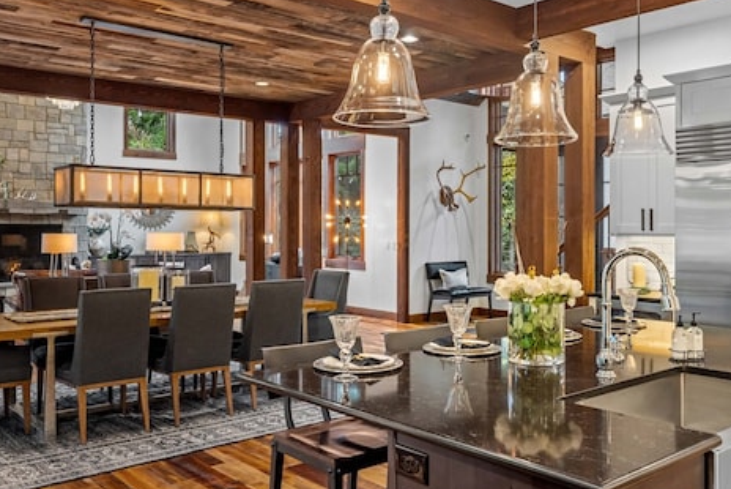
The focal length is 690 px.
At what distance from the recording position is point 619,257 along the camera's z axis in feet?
7.44

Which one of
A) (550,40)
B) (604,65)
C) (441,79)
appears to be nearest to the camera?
(550,40)

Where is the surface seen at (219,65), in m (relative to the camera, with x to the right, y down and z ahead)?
(-1.28, -1.57, 6.05)

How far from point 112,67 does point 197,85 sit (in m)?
0.99

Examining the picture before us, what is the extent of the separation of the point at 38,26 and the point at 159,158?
8.81 metres

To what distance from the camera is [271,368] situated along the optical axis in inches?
99.5

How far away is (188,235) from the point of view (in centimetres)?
1350

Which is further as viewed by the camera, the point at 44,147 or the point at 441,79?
the point at 44,147

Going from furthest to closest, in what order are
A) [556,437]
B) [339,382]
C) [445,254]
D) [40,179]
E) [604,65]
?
[40,179]
[445,254]
[604,65]
[339,382]
[556,437]

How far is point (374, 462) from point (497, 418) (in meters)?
0.73

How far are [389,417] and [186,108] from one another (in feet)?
20.0

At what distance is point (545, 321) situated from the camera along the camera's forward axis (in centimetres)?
221

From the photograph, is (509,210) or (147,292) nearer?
(147,292)

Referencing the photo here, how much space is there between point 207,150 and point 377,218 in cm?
556

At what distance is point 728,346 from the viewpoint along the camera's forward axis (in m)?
2.69

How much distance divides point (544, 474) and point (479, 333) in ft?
6.23

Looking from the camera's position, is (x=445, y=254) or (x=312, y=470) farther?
(x=445, y=254)

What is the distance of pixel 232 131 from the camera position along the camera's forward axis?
1410 centimetres

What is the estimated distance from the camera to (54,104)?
1187 cm

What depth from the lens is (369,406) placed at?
5.97ft

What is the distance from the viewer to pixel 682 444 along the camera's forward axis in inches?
57.6

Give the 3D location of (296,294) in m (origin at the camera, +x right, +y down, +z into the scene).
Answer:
(-0.53, 0.38, 5.31)

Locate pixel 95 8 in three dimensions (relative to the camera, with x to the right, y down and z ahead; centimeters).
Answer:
(-175, -153, 451)
